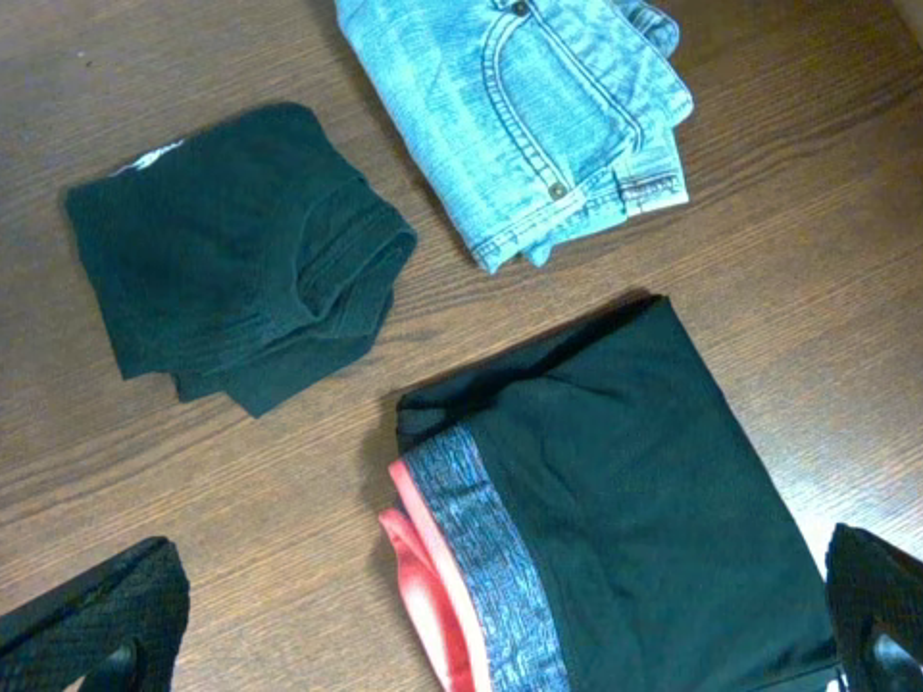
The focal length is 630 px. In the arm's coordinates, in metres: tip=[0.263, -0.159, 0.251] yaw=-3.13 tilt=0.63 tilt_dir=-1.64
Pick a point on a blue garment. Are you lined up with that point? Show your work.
Blue garment: pixel (535, 95)
Where the gripper would land if lowered straight down: (459, 500)
Gap right in the picture ~ 0.041 m
Gap up in the picture ~ 0.222 m
Picture right, in the arm's axes = (cos(yaw), sin(yaw)) = (cos(-3.13), sin(-3.13)) = (-1.000, -0.012)
Picture up, in the arm's axes = (-sin(yaw), cos(yaw)) = (0.012, -1.000)
Move = gap right * picture right + gap up * picture up = 0.041 * (-1.000, -0.012) + 0.222 * (0.012, -1.000) = (-0.038, -0.222) m
Goal = tip + move = (0.263, -0.159) + (-0.038, -0.222) = (0.225, -0.381) m
Length of the move = sqrt((-0.038)**2 + (-0.222)**2) = 0.225 m
Lined up (within 0.02 m)? 0.225 >= 0.02, so no
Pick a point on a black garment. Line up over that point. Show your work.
Black garment: pixel (245, 243)
Where the gripper would land if lowered straight down: (459, 500)
Gap right in the picture ~ -0.117 m
Gap up in the picture ~ 0.135 m
Picture right, in the arm's axes = (cos(yaw), sin(yaw)) = (cos(-3.13), sin(-3.13)) = (-1.000, -0.012)
Picture up, in the arm's axes = (-sin(yaw), cos(yaw)) = (0.012, -1.000)
Move = gap right * picture right + gap up * picture up = -0.117 * (-1.000, -0.012) + 0.135 * (0.012, -1.000) = (0.119, -0.134) m
Goal = tip + move = (0.263, -0.159) + (0.119, -0.134) = (0.382, -0.293) m
Length of the move = sqrt(0.119**2 + (-0.134)**2) = 0.179 m
Lined up before the move (within 0.02 m)? 0.179 >= 0.02, so no
